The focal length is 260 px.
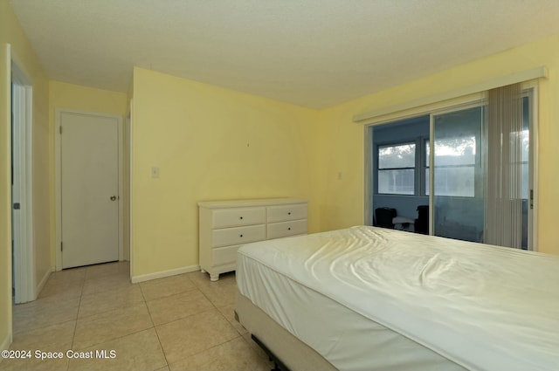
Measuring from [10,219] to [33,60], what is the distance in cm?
165

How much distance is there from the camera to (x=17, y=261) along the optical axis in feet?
7.45

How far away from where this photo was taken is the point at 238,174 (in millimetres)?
3588

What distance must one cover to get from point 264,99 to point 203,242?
87.9 inches

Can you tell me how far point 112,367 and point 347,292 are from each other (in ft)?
4.96

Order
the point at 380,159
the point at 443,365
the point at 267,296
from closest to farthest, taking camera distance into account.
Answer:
1. the point at 443,365
2. the point at 267,296
3. the point at 380,159

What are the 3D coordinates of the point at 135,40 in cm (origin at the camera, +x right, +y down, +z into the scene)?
(-129, -130, 230)

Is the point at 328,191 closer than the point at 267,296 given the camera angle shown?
No

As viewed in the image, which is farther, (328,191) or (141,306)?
(328,191)

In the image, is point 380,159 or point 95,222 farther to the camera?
point 380,159

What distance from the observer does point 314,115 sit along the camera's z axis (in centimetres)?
452

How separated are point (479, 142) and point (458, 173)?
0.38 metres

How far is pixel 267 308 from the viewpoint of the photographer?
4.60ft

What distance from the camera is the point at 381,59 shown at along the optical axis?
2672mm

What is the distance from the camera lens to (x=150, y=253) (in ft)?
9.55

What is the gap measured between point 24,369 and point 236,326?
126 cm

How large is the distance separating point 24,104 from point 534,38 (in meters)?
4.58

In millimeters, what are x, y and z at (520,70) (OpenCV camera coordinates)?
(2267, -1086, 2412)

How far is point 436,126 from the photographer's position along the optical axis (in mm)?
3096

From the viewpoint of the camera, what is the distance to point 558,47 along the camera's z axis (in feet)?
7.34

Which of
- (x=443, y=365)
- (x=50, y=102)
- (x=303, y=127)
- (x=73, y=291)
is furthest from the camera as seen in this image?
(x=303, y=127)

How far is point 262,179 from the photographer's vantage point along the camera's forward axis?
3.85 m

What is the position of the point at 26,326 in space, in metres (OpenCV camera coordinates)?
(-1.92, 1.07, 1.94)
